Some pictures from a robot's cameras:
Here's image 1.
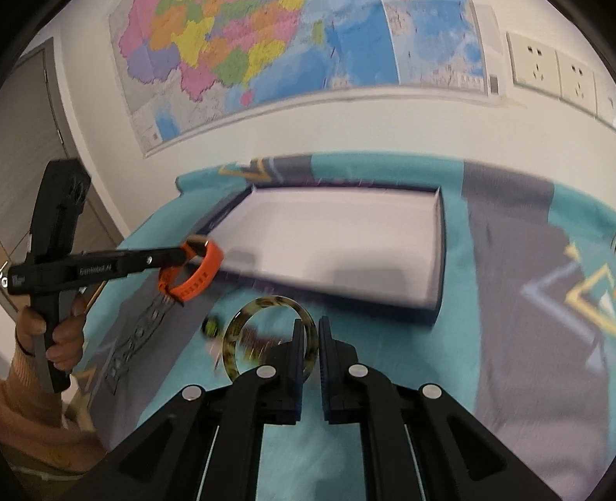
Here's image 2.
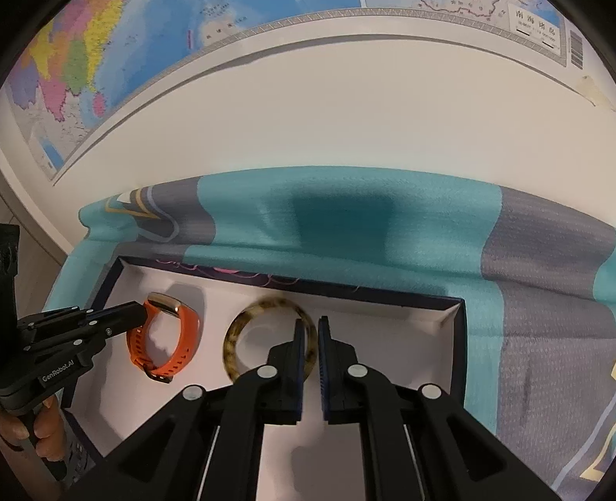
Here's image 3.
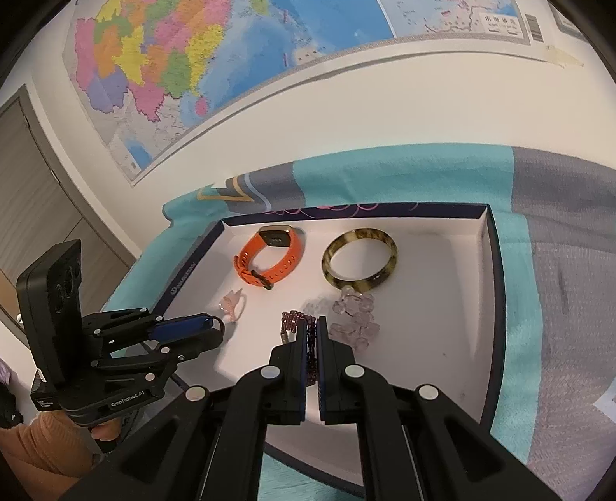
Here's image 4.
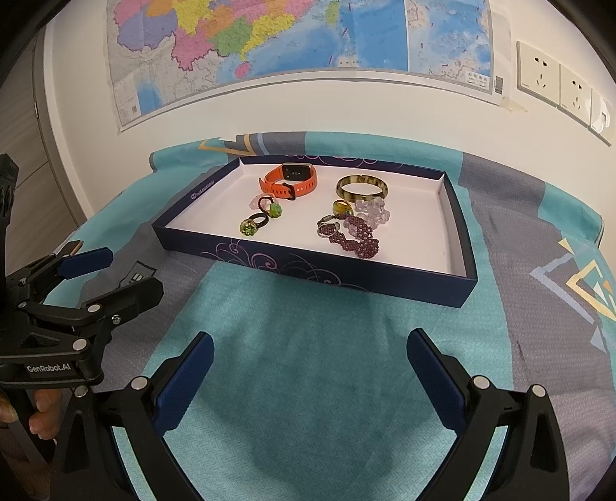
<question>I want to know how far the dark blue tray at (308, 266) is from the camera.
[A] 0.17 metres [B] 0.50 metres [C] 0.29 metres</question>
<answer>A</answer>
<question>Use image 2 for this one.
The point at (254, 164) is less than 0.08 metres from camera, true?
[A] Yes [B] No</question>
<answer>B</answer>
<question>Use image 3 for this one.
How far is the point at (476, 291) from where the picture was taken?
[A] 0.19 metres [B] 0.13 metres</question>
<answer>B</answer>
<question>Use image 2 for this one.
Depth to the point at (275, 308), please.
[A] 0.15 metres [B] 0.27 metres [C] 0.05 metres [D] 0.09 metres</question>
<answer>A</answer>
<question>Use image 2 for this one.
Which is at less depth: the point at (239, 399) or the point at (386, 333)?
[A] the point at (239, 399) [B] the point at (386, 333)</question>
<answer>A</answer>
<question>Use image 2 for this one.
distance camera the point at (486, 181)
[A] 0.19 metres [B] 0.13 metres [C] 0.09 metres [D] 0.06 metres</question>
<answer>B</answer>
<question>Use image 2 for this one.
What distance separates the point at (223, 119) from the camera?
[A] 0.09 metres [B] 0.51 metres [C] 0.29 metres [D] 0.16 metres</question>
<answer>D</answer>
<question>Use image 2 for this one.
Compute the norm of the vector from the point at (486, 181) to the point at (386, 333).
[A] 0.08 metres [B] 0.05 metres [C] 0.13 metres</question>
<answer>C</answer>
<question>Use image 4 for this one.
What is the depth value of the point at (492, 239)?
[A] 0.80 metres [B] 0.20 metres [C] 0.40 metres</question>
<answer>B</answer>
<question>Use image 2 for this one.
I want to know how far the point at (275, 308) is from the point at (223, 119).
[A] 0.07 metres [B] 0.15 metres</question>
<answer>B</answer>
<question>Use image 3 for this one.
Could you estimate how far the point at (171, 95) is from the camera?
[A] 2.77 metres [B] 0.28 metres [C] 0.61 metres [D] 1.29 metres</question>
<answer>B</answer>
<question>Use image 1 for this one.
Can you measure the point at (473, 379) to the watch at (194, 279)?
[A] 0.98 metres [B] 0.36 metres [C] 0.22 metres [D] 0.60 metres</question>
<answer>C</answer>
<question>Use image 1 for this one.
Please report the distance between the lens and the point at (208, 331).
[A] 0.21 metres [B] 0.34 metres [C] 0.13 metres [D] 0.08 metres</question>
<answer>A</answer>
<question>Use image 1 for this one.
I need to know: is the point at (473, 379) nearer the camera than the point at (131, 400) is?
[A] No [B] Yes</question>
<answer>B</answer>
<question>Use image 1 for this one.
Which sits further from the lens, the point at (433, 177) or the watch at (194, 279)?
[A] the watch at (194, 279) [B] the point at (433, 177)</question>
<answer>B</answer>
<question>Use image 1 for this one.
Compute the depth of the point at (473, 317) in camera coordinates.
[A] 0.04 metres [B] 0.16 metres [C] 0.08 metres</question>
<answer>B</answer>
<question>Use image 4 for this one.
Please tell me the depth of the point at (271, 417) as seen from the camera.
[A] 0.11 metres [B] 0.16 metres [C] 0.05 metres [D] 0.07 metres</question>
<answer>A</answer>
